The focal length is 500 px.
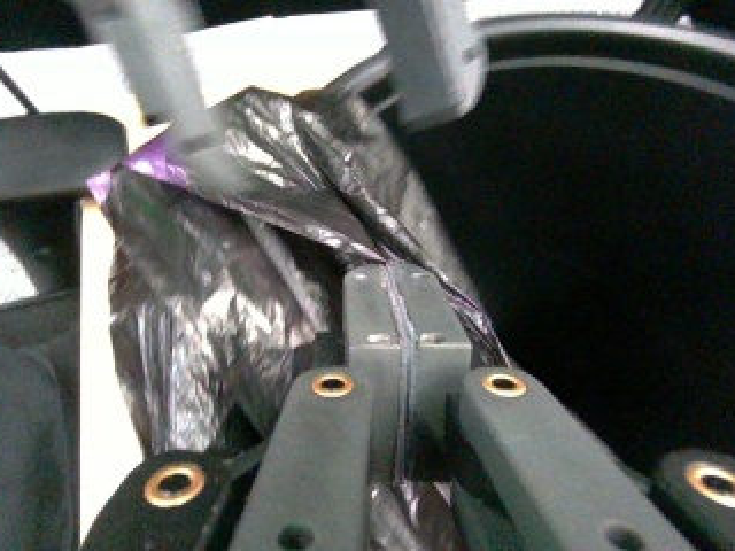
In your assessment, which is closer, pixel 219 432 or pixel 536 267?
pixel 219 432

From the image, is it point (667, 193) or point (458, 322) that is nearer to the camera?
point (458, 322)

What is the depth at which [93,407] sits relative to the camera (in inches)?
14.05

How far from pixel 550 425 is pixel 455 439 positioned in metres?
0.02

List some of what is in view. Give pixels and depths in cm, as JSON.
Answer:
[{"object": "bag", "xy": [235, 230], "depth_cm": 13.1}]

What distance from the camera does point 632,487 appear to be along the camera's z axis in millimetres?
54

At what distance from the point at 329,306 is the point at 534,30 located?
128 millimetres

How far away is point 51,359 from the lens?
16.56 inches

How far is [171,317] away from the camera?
12.6 cm

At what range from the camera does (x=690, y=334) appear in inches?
9.91

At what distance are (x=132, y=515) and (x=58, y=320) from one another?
0.54 metres

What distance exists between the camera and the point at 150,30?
0.257ft

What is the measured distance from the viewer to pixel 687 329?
252mm

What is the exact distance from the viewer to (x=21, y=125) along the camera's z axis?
1.369ft

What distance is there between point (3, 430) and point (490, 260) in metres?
0.36

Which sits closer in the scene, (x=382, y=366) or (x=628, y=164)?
(x=382, y=366)

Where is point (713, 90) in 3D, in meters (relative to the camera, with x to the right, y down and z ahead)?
(0.124, -0.067, 0.185)

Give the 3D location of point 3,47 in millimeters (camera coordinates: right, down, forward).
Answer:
(-745, -468, 976)
